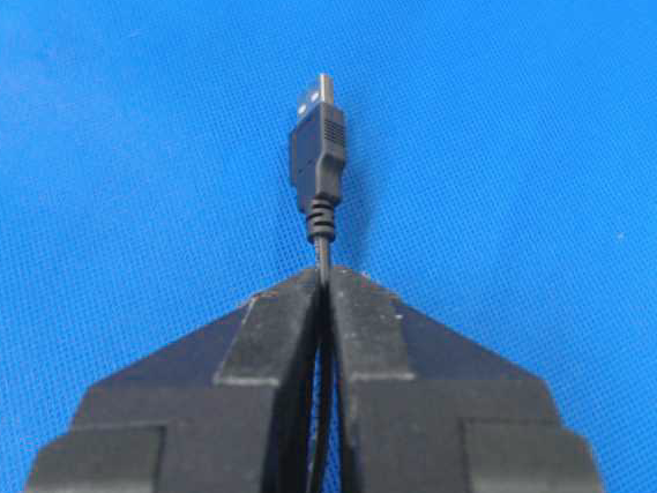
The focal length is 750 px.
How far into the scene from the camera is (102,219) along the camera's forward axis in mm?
186

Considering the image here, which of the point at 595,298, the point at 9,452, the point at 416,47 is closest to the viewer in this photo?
the point at 9,452

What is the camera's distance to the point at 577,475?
0.254 feet

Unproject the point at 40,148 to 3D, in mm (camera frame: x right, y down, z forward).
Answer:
(-75, -25, 195)

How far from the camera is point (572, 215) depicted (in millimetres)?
198

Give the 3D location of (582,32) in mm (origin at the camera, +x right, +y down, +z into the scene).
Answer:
(77, -65, 230)

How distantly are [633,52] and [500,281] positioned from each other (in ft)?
0.304

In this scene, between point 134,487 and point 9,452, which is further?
point 9,452

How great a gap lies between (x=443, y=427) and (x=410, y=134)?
0.133m

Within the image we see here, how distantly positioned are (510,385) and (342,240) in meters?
0.099

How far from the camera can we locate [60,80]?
0.206m

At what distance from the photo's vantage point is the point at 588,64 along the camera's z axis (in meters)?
0.224

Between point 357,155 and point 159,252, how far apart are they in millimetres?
58

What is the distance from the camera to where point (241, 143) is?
0.201 meters

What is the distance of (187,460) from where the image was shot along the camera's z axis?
79mm

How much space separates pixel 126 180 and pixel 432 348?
113mm

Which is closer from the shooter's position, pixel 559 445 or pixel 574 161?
pixel 559 445

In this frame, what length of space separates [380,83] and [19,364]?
12.0cm

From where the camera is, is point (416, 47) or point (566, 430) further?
point (416, 47)

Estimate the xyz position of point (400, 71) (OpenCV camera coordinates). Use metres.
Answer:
(0.021, -0.050, 0.217)

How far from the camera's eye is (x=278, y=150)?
200 mm

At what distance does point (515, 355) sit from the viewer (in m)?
0.178

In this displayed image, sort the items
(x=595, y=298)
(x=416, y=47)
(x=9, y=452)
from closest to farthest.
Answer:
1. (x=9, y=452)
2. (x=595, y=298)
3. (x=416, y=47)
